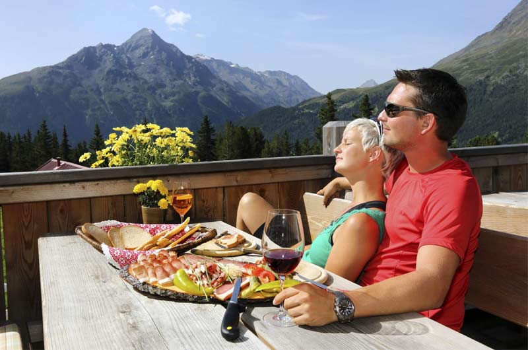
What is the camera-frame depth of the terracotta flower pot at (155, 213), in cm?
286.9
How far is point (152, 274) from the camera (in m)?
1.60
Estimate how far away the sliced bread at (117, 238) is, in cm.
226.4
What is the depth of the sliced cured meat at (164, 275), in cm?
157.8
